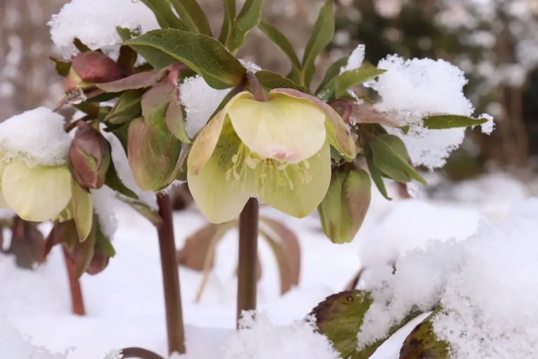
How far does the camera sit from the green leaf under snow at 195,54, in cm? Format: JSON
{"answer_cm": 28.0}
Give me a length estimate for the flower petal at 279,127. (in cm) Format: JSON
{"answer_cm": 3.4}
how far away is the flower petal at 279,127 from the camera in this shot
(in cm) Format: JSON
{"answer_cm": 25.3}
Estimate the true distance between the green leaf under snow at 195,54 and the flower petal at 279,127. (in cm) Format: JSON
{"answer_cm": 5.1}
